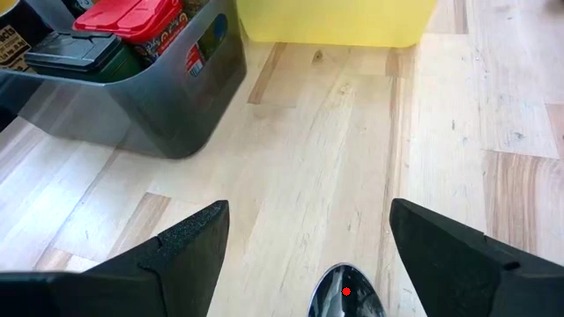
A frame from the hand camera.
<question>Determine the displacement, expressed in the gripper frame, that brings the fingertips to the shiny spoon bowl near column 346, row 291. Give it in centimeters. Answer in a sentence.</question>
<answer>Travel 1.8 centimetres to the right, 4.5 centimetres down and 0.5 centimetres forward.</answer>
